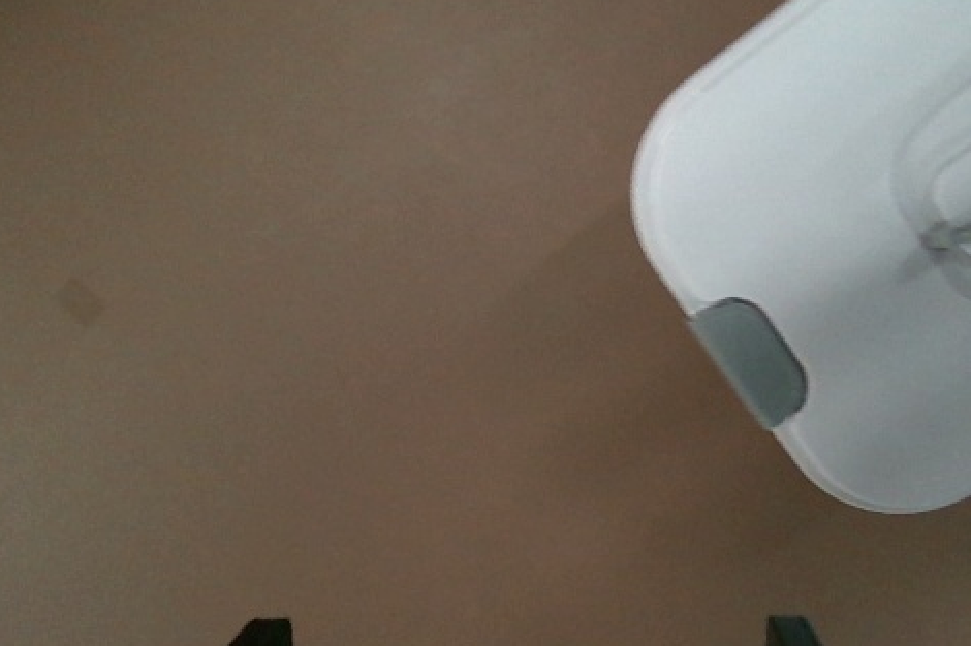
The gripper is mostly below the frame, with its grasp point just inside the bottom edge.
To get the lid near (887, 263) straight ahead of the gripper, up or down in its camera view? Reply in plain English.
In the picture, up.

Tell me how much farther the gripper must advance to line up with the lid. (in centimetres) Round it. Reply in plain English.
Approx. 20 centimetres.

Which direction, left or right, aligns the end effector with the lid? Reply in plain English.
The lid? right.

